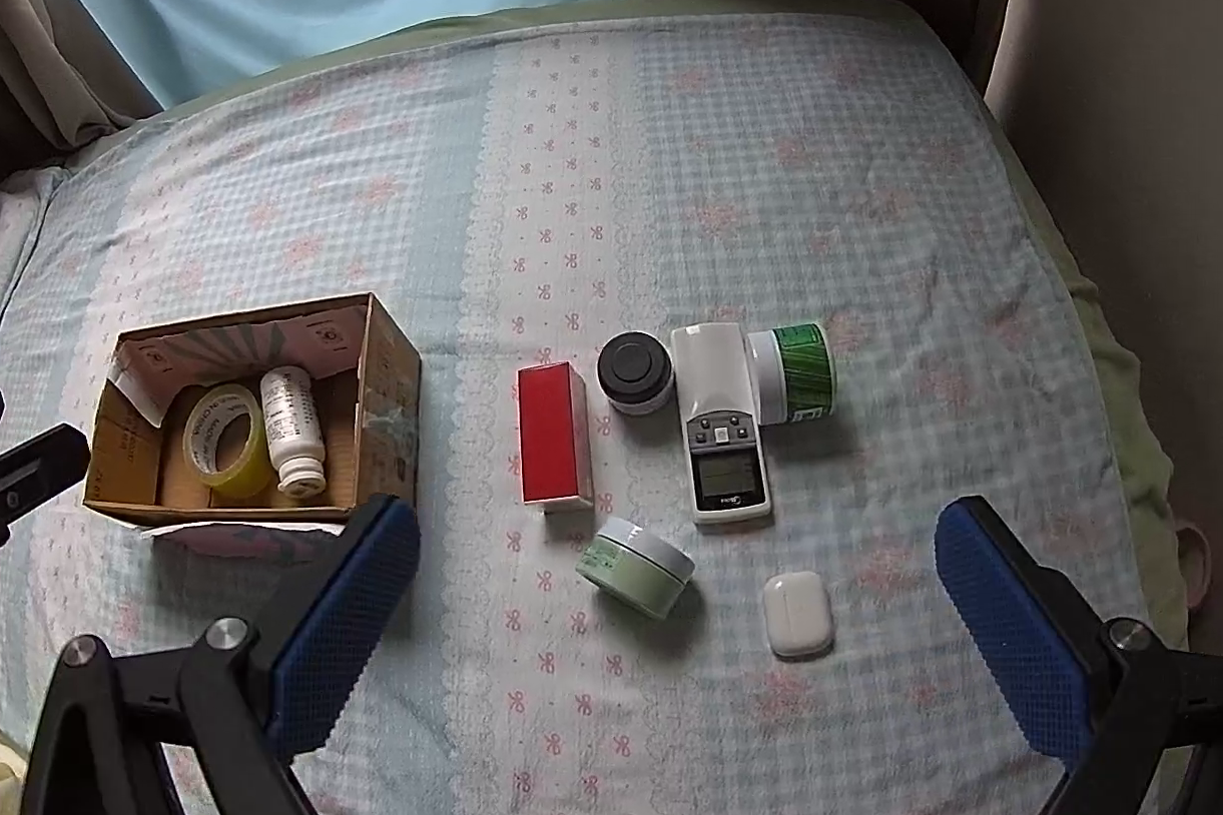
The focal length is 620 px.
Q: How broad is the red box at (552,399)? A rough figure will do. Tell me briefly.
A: Side to side, the width of the red box at (552,399) is about 5 cm.
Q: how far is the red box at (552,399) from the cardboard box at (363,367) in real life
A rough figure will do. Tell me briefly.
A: distance from the cardboard box at (363,367) to the red box at (552,399) is roughly 14 cm
